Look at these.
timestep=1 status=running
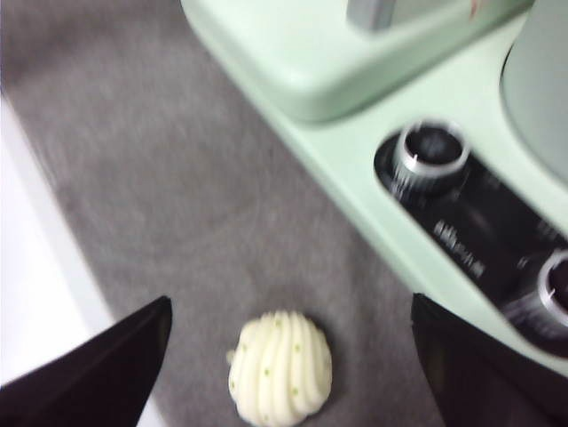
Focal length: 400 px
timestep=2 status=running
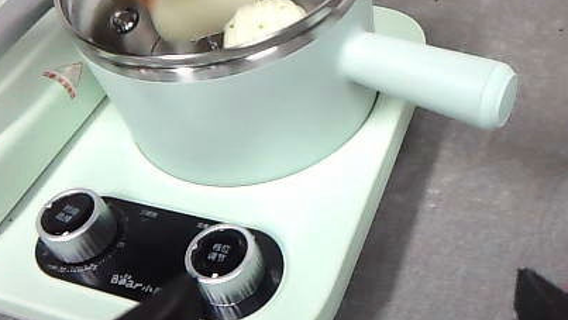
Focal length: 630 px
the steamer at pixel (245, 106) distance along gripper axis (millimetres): 179
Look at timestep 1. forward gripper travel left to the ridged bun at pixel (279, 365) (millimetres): 52
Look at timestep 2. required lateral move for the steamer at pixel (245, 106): left
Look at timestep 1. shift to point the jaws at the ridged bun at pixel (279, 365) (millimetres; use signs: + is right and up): (-6, -69)
